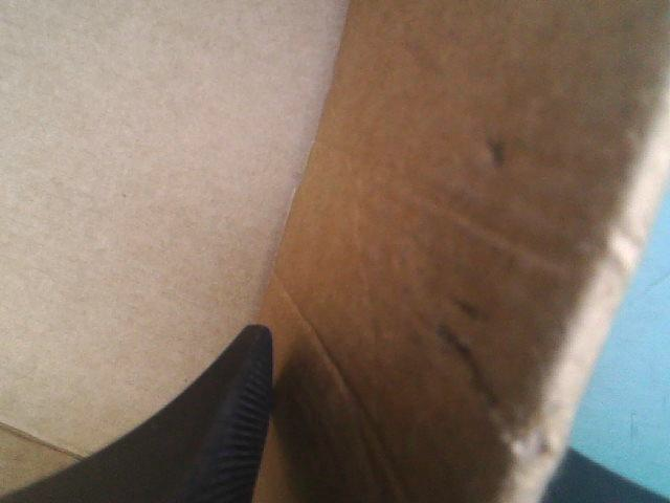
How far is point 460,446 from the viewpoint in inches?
2.79

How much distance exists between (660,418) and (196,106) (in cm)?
15.5

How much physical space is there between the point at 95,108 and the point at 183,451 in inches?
4.34

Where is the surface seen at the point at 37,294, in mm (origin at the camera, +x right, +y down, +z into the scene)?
(-89, 20, 156)

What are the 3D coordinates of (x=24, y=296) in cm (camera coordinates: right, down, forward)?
(-9.3, 2.1, 15.6)

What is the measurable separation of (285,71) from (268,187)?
0.03 m

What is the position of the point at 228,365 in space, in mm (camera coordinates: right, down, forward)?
(-20, 26, 97)

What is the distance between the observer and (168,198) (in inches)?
5.85

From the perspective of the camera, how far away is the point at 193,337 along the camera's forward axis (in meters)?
0.15

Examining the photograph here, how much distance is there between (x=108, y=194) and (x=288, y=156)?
0.176 ft

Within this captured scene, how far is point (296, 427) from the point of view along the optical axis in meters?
0.11

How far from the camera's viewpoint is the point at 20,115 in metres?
0.15

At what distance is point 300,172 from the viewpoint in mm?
142

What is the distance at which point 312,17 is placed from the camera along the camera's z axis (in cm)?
13.9

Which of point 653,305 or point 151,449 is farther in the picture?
point 653,305

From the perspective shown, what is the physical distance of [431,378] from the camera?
0.08 meters

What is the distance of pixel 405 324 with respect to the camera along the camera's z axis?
0.288 feet

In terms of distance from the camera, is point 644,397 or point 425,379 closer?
point 425,379

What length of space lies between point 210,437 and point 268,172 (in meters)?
0.08

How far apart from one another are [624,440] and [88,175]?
0.17 meters

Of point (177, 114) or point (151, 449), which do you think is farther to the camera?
point (177, 114)
